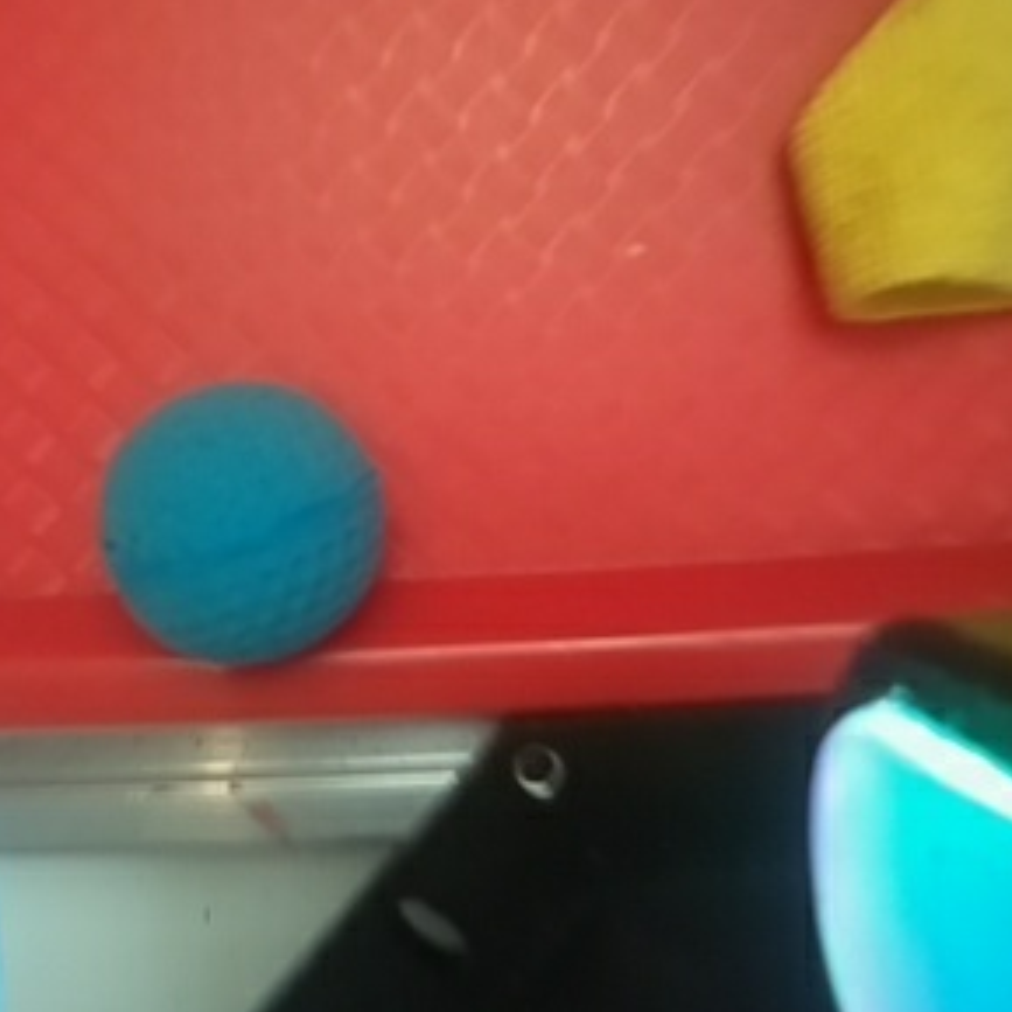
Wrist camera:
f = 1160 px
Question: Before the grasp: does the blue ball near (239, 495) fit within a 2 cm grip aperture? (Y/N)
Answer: N.

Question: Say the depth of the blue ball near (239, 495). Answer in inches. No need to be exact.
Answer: 6 in.

